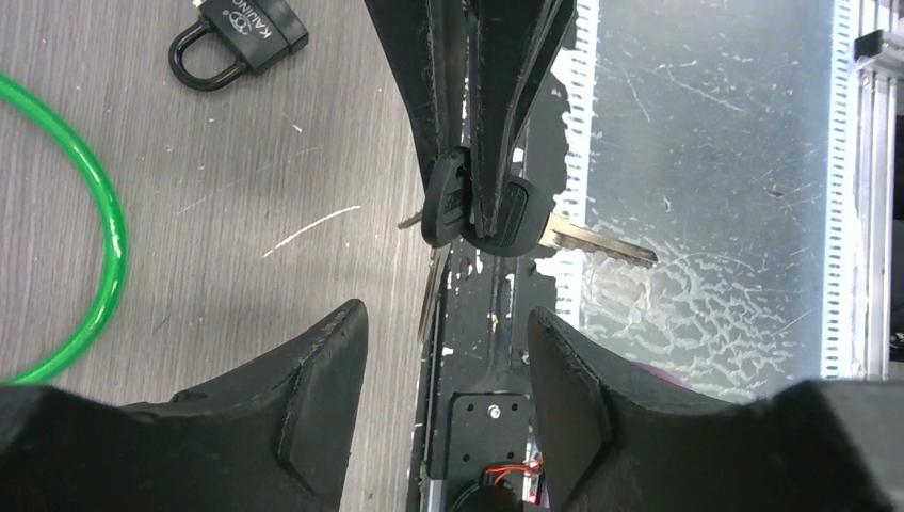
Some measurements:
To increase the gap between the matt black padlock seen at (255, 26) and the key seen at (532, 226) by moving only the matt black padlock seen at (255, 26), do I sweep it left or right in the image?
left
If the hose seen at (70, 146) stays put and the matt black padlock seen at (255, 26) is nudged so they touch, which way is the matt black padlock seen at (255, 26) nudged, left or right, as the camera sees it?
left
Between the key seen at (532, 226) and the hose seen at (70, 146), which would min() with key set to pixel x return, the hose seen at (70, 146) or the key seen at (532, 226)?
the hose
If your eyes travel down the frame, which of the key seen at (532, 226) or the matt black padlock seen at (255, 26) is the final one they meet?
the key
